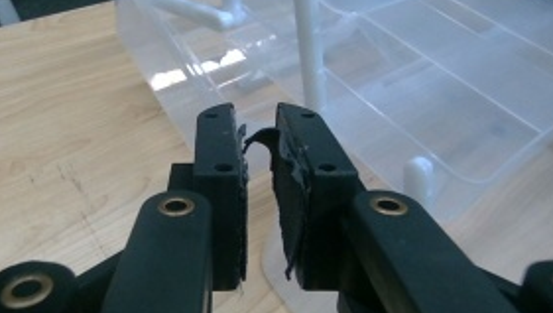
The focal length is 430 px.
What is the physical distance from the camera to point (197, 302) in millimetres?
54

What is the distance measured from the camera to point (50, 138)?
12.58 inches

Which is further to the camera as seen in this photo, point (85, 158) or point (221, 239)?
point (85, 158)

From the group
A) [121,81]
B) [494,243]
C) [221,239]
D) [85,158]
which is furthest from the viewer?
[121,81]

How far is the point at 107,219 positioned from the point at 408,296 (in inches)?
10.39

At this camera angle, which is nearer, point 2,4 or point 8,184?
point 8,184

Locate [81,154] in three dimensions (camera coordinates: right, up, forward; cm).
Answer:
(-15.2, 0.1, 31.5)

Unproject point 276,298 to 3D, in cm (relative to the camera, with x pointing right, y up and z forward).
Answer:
(-0.1, -9.0, 27.4)

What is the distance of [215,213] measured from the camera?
8.3cm

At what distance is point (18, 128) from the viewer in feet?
1.047

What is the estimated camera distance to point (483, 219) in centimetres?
35.3

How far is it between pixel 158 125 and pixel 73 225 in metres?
0.112

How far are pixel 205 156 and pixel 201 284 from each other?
0.117ft

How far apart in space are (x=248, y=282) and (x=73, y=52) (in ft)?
0.921

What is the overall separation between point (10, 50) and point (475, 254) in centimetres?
43.6

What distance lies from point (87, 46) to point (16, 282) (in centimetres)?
39.8

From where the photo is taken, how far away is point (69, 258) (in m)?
0.261

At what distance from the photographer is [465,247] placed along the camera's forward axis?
331mm

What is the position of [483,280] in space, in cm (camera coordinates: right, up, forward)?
(2.8, -1.7, 6.2)

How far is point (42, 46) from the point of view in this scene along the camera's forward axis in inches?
15.29

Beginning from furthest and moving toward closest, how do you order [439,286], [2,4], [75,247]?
1. [2,4]
2. [75,247]
3. [439,286]

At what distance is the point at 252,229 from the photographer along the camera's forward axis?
304 mm

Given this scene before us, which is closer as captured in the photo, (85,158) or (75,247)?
(75,247)
